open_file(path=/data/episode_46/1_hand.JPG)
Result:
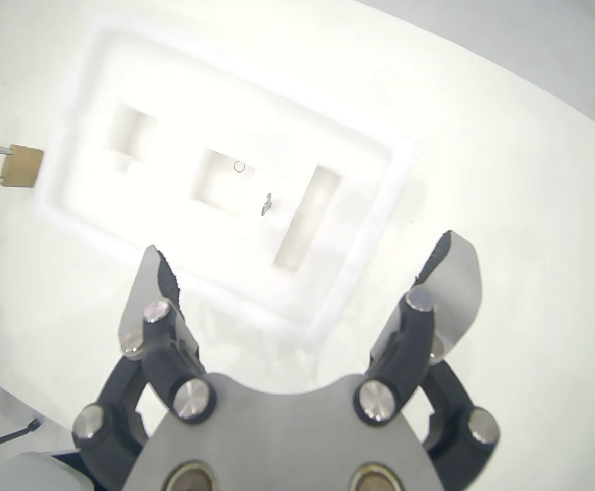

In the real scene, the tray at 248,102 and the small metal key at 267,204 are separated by 0.084 m, point to point.
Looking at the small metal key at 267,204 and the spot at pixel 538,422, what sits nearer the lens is the small metal key at 267,204.
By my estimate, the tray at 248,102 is 0.192 m from the camera.
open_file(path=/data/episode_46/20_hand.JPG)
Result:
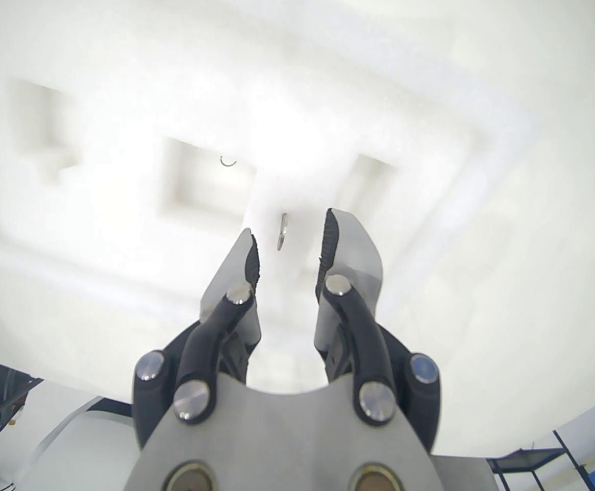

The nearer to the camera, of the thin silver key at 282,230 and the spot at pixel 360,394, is the spot at pixel 360,394.
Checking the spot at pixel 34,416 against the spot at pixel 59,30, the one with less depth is the spot at pixel 59,30.
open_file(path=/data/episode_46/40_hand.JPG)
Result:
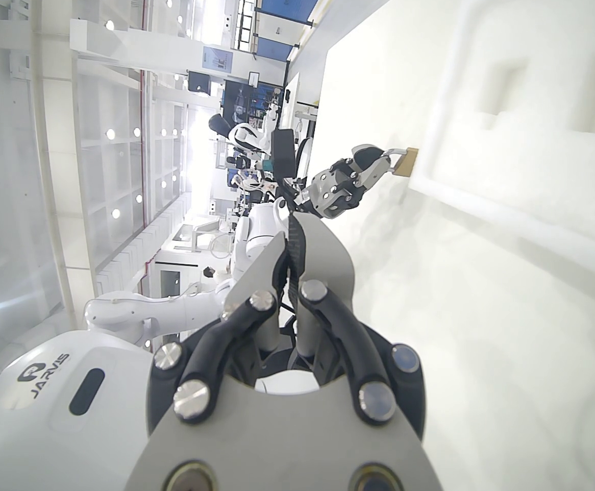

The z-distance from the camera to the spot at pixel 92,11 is 2.840 m.
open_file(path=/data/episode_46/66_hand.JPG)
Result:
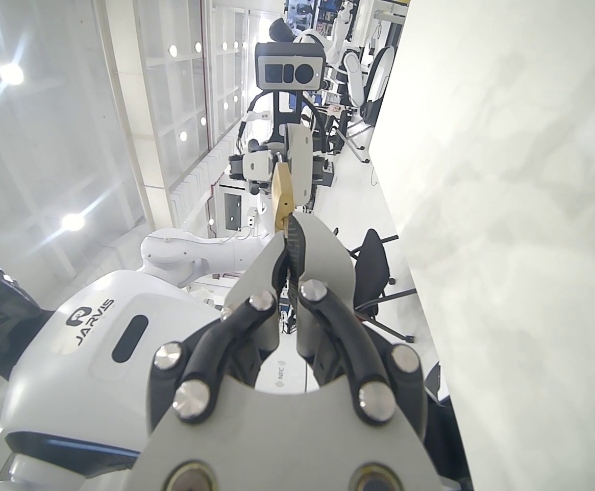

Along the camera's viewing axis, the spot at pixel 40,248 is 2.564 m out.
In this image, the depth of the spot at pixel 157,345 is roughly 0.350 m.
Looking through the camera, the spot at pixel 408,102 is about 0.552 m away.
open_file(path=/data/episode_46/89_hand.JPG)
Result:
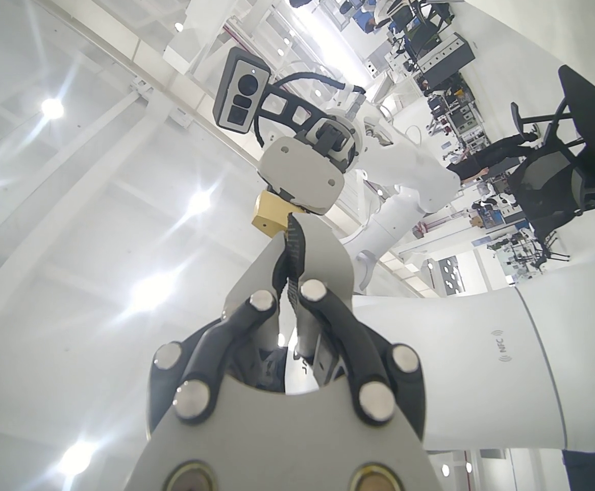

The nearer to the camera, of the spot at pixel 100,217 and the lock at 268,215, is the lock at 268,215.
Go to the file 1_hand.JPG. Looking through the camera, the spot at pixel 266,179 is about 0.206 m away.
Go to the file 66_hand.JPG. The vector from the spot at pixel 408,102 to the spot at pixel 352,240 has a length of 2.443 m.
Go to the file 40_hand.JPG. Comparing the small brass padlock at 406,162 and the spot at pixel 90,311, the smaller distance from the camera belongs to the small brass padlock at 406,162.
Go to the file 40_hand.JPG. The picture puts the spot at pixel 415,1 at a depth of 0.355 m.
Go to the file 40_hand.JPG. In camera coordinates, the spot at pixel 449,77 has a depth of 0.241 m.
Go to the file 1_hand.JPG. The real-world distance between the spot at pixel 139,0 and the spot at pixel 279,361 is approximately 0.403 m.
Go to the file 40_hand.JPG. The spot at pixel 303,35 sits 4.269 m from the camera.
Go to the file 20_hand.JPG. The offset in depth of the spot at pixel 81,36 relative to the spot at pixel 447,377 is -0.191 m.
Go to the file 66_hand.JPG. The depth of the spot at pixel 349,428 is 0.055 m.
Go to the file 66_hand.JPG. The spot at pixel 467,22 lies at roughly 0.348 m from the camera.
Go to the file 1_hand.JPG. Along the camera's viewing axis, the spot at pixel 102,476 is 0.056 m out.
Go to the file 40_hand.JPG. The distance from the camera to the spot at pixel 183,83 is 5.254 m.
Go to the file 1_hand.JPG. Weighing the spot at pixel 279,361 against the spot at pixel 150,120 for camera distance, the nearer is the spot at pixel 150,120.
